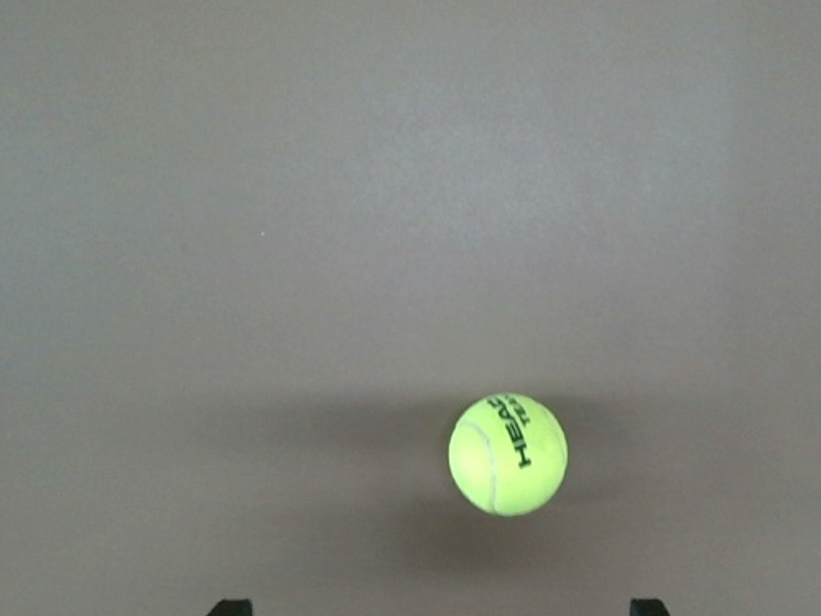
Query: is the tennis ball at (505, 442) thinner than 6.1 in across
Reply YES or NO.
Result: YES.
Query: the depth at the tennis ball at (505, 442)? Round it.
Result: 33 cm.
